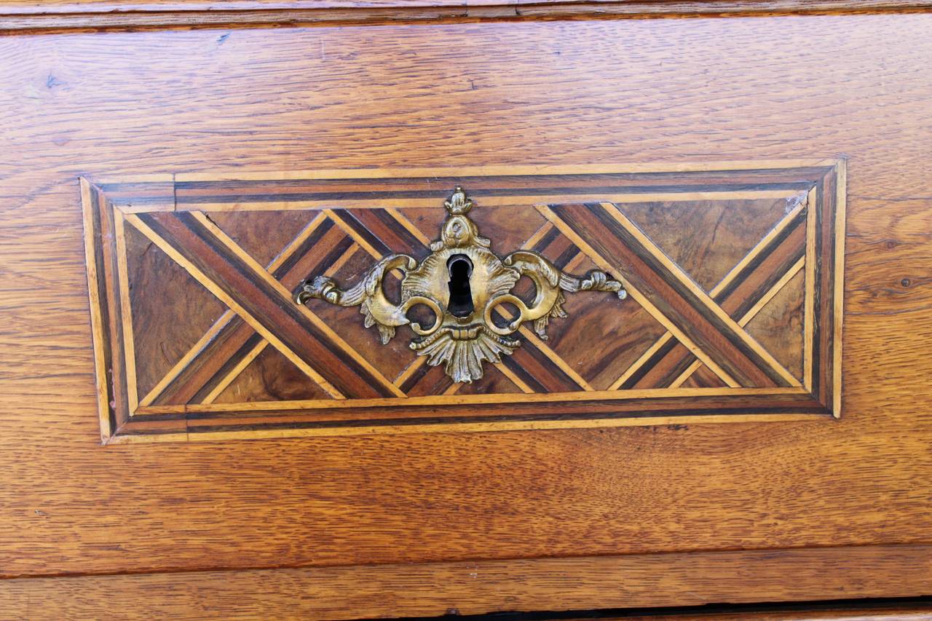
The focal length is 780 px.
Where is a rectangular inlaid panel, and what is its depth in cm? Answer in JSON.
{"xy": [585, 362], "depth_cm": 26.6}
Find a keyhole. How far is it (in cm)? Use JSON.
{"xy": [459, 285], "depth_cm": 26.5}
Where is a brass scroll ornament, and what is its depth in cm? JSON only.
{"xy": [459, 295], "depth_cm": 26.5}
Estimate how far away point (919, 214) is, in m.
0.263
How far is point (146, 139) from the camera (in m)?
0.256
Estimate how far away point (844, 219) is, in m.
0.263
